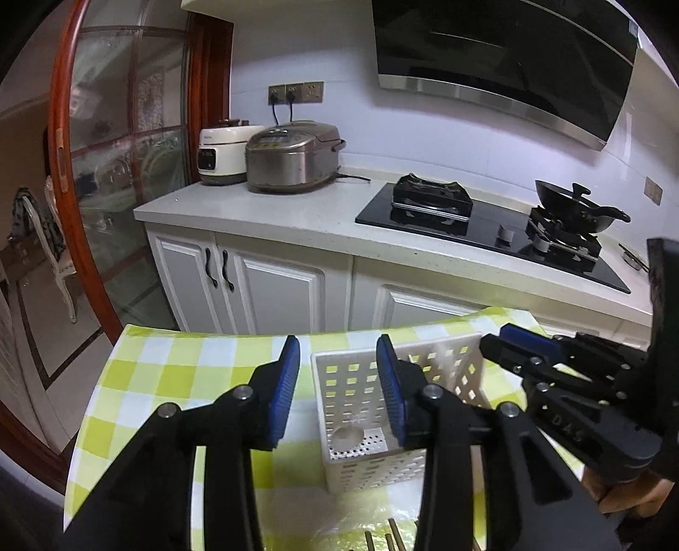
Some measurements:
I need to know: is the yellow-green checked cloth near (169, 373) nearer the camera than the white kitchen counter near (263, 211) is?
yes
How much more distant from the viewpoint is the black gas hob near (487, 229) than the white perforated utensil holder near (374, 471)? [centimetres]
~43.1 cm
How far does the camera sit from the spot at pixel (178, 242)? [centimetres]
~71.2 cm
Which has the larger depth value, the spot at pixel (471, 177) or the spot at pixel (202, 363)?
the spot at pixel (471, 177)
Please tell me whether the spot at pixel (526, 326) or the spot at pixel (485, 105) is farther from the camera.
the spot at pixel (485, 105)
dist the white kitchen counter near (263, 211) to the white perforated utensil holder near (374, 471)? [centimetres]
~58.6 cm
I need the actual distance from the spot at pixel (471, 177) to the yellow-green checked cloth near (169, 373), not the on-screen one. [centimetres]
~107.7 cm
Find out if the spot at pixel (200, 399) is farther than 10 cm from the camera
yes
